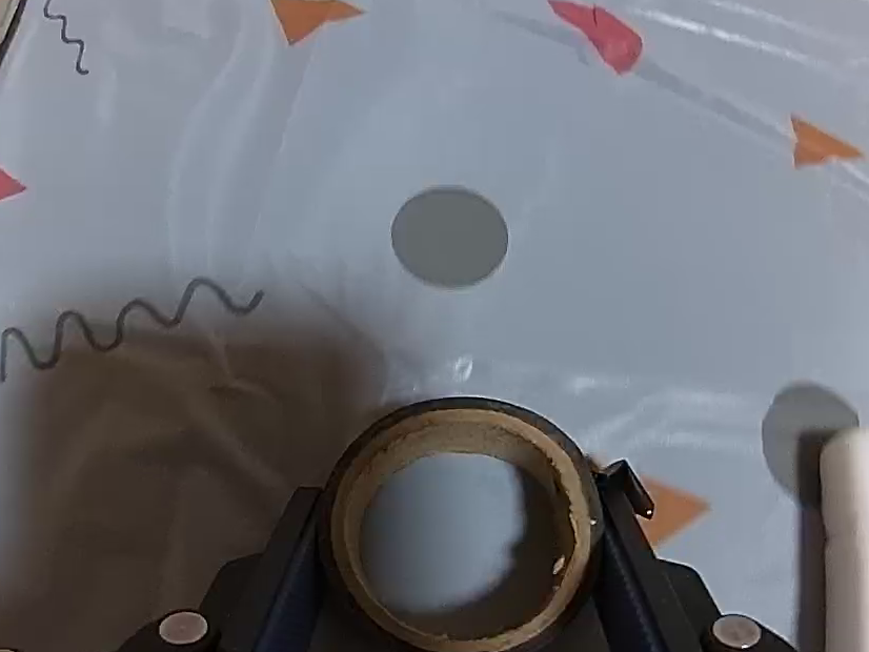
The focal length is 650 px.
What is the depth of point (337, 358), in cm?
13.5
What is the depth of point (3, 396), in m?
0.122
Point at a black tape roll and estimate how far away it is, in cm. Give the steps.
Pixel: (504, 432)
Edge pixels: (321, 532), (600, 532)
Apparent size = 600 - 321 = 279 px
True size: about 4.8 cm
Distance from the camera = focal length * true size / apparent size = 650 * 4.8 / 279 = 11.2 cm
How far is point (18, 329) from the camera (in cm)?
12.9
